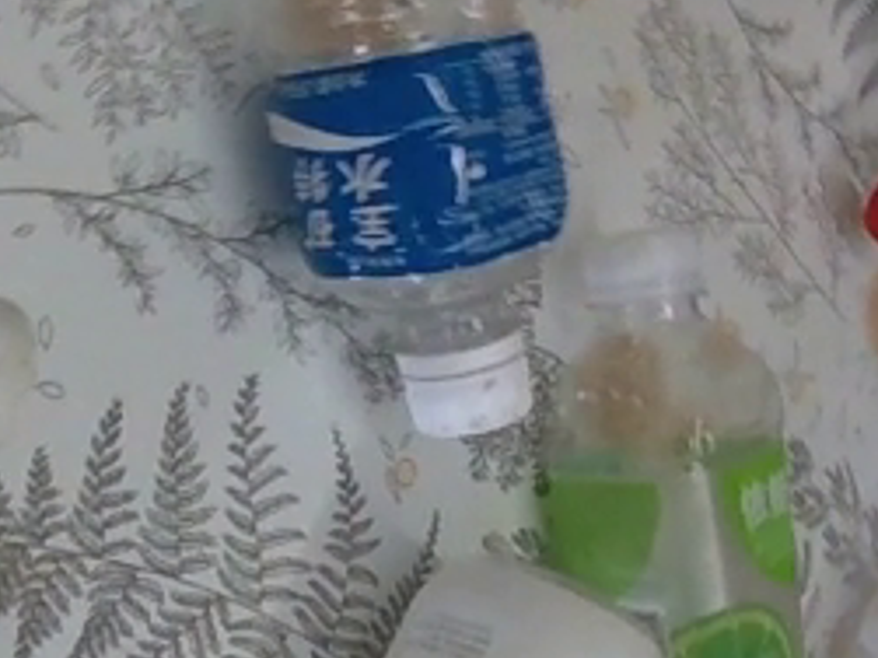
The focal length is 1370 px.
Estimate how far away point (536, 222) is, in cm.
30.5
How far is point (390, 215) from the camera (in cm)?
29.2
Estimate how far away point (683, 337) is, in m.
0.375
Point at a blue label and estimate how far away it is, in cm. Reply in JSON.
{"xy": [428, 162], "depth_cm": 28.8}
